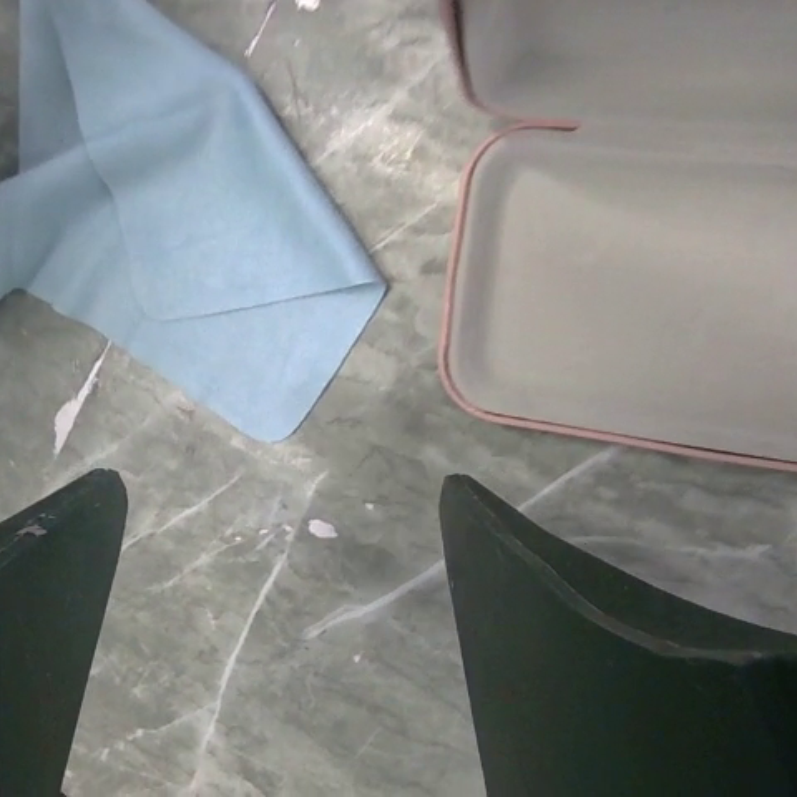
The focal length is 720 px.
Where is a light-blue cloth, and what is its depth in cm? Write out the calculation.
Position in the image: (161, 223)
Edge pixels: (110, 337), (239, 69)
Size in the image = √((239 - 110)² + (337 - 69)²) = 297 px
Actual size ≈ 8.5 cm
Depth = focal length × actual size / size in the image = 720 × 8.5 / 297 = 20.6 cm
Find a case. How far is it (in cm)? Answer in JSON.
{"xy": [719, 303], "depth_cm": 16.6}
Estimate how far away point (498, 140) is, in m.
0.178
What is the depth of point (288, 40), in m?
0.191
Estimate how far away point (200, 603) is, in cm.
21.8
